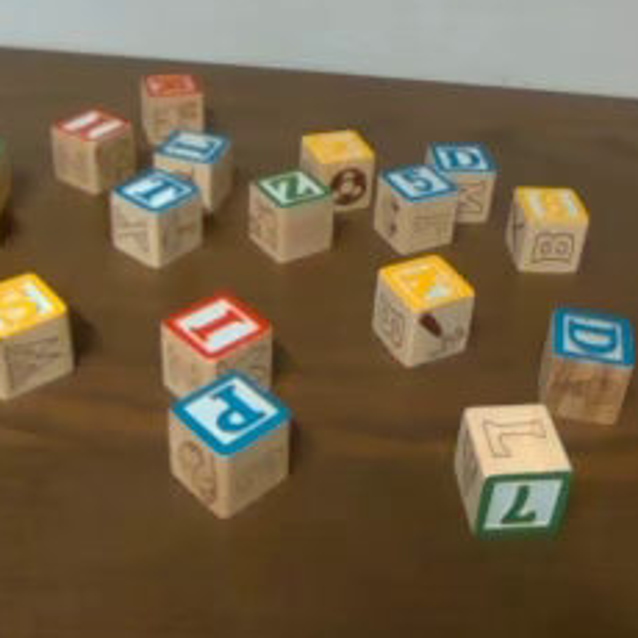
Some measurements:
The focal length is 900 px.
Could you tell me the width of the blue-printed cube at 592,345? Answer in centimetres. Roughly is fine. about 3 cm
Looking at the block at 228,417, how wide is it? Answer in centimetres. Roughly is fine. about 4 cm
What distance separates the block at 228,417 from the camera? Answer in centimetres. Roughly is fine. about 29 cm
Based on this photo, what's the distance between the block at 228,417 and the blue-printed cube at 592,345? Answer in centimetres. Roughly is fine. about 14 cm
